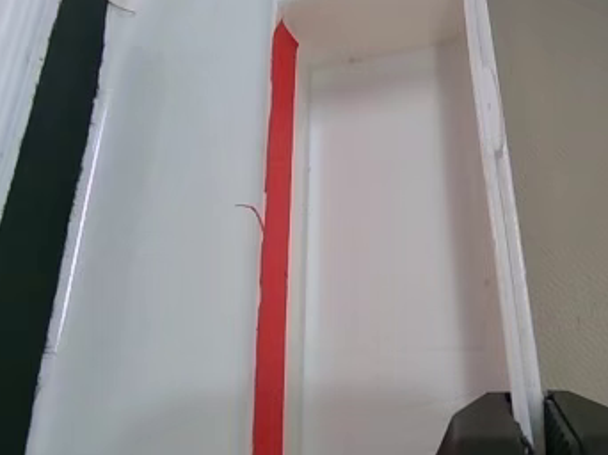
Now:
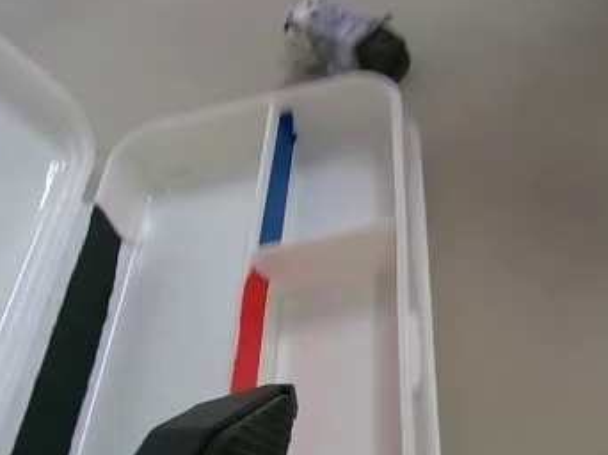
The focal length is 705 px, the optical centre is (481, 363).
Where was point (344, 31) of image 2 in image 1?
out of view
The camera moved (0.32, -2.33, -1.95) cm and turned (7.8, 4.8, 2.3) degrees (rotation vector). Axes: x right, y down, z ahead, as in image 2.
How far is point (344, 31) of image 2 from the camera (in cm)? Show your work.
Match in image 1: out of view, so can't triangulate
Depth by eye: about 21.6 cm
